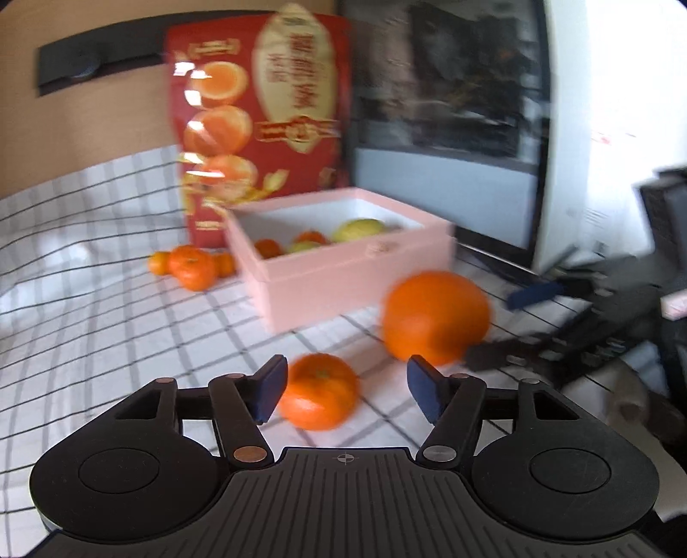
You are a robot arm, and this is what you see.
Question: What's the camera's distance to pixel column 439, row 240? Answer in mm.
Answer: 309

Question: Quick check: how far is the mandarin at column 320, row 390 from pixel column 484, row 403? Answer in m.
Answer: 0.102

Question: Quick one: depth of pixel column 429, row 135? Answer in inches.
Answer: 17.2

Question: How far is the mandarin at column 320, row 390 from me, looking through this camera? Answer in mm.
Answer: 166

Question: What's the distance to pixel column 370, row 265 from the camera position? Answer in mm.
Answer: 282

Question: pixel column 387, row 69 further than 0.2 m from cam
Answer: yes

